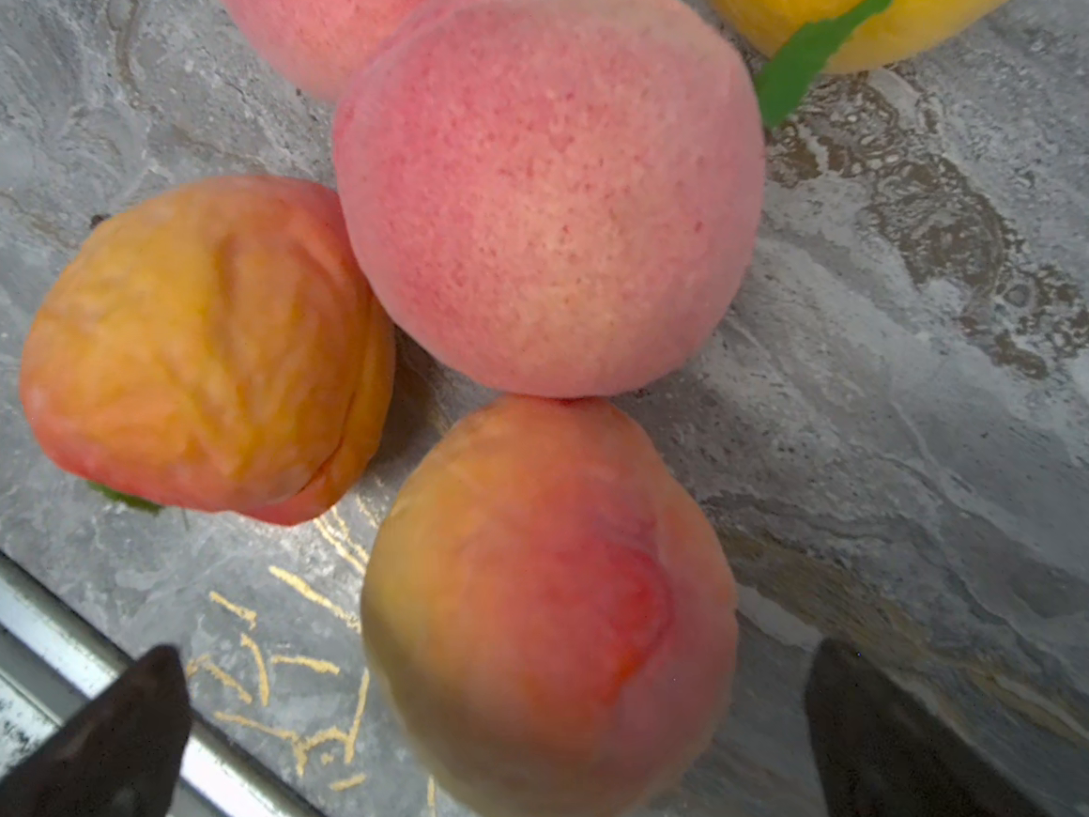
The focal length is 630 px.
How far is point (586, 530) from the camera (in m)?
0.092
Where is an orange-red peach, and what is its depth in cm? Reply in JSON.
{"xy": [548, 620], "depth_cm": 8.8}
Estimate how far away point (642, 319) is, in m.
0.095
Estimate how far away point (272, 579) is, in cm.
16.6
